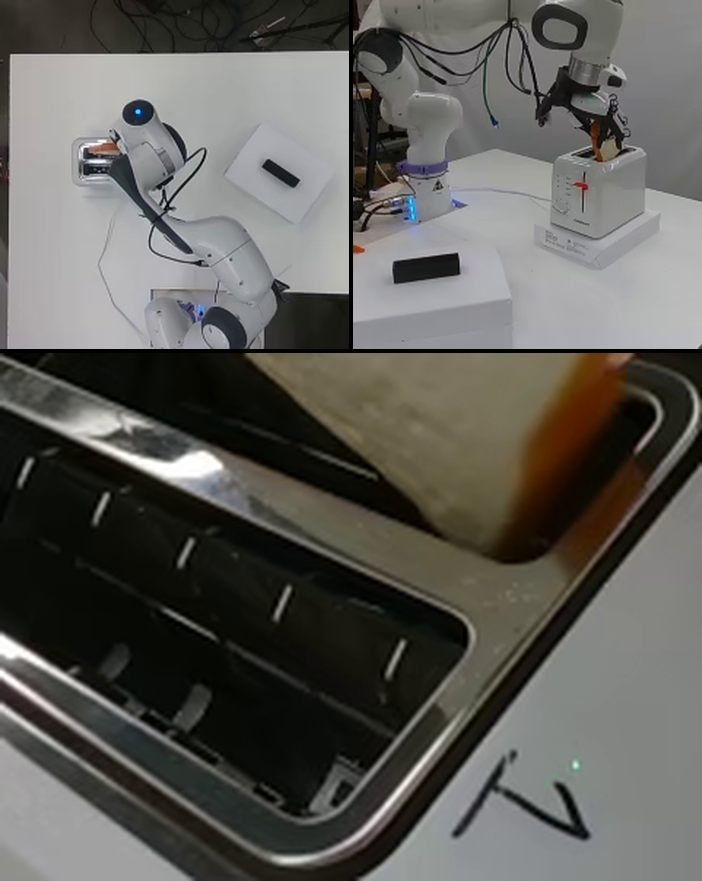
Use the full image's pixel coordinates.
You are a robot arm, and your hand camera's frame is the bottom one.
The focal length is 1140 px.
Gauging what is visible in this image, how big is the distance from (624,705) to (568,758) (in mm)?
10

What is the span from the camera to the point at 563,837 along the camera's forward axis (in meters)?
0.140

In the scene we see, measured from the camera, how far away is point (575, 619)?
0.159m

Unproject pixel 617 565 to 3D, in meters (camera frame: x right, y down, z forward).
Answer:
(0.038, -0.007, 0.164)

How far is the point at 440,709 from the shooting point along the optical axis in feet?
0.511

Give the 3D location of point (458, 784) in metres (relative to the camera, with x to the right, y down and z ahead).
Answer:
(0.014, 0.022, 0.148)

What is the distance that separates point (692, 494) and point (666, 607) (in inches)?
0.81

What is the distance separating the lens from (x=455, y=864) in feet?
0.464

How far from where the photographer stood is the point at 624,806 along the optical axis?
0.140m

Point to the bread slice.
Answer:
(416, 366)

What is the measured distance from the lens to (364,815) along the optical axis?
14.9 cm

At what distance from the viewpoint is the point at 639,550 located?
0.162 meters

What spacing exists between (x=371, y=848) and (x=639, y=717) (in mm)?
38

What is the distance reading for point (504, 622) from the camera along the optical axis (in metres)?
0.161

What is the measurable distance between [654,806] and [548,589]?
3.7 centimetres
